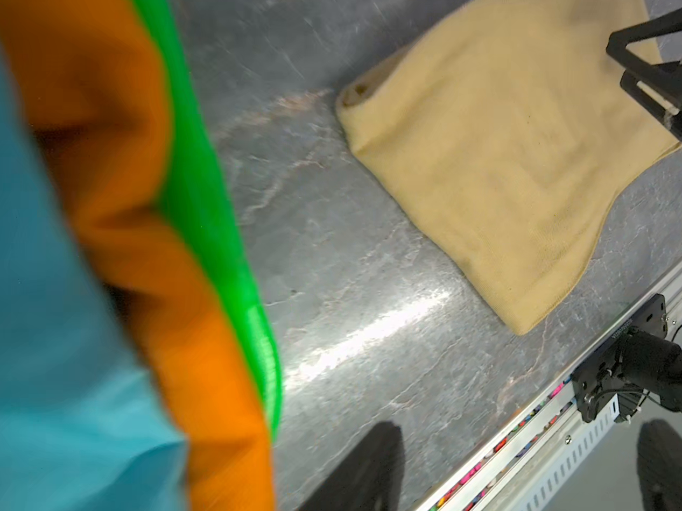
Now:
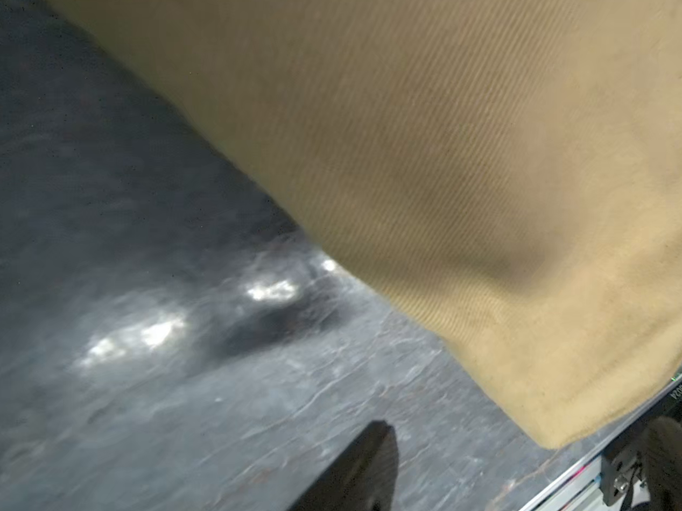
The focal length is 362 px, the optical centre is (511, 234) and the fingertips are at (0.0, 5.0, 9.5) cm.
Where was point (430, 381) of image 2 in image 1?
[457, 297]
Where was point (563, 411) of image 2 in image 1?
[523, 302]
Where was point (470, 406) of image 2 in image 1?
[479, 316]
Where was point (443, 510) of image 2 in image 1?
[473, 387]
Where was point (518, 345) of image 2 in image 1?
[493, 260]
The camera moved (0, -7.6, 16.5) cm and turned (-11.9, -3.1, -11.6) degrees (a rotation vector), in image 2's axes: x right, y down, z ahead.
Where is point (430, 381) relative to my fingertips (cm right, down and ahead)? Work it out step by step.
In image 1: (457, 297)
Lens distortion: small
Corrected for the turn = (457, 297) rotated by (11.9, 3.1, 11.6) degrees = (474, 212)
Shift in y = 212 - 381 = -169 px
Pixels from centre = 212 - 234 = -22 px
Depth = (focal length × move down - pixels from centre × move ahead) / shift = (362 × (-7.6) - (-22) × 16.5) / (-169) = (-2751.2 - (-363)) / (-169) = -2388.2 / (-169) = 14.1 cm
Right of the camera ≈ -3.2 cm
Down from the camera ≈ 5.4 cm
Offset = (right, down, depth) - fingertips = (-3.2, 5.4, 14.1) - (0.0, 5.0, 9.5) = (-3.2, 0.4, 4.6) cm
Would closing now pinch that exact spot? no
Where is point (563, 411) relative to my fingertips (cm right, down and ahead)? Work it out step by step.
In image 1: (523, 302)
Lens distortion: small
Corrected for the turn = (523, 302) rotated by (11.9, 3.1, 11.6) degrees = (536, 230)
Shift in y = 230 - 411 = -181 px
Pixels from centre = 230 - 234 = -4 px
Depth = (focal length × move down - pixels from centre × move ahead) / shift = (362 × (-7.6) - (-4) × 16.5) / (-181) = (-2751.2 - (-66)) / (-181) = -2685.2 / (-181) = 14.8 cm
Right of the camera ≈ 2.1 cm
Down from the camera ≈ 6.8 cm
Offset = (right, down, depth) - fingertips = (2.1, 6.8, 14.8) - (0.0, 5.0, 9.5) = (2.1, 1.8, 5.3) cm
Would closing now pinch that exact spot? no
